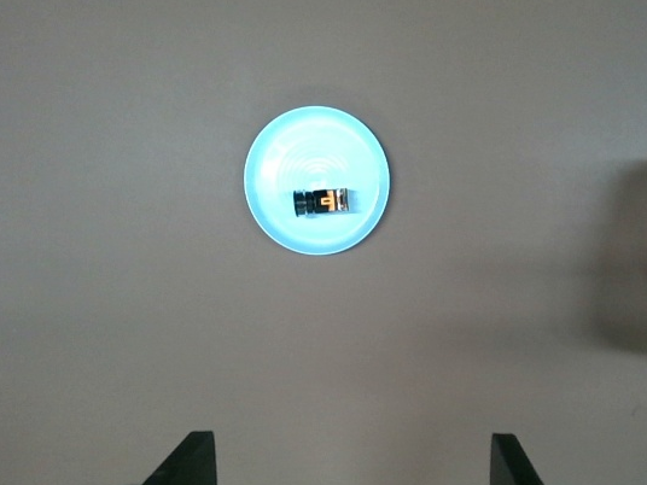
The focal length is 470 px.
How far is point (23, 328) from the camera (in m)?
0.653
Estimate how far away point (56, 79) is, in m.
0.594
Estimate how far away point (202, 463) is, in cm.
14.0
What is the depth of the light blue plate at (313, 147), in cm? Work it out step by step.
Actual size ~ 18.5 cm
Edges: (316, 106), (316, 253)
Size in the image = 253 - 106 = 147 px
Distance = focal length * actual size / size in the image = 470 * 18.5 / 147 = 59.1 cm
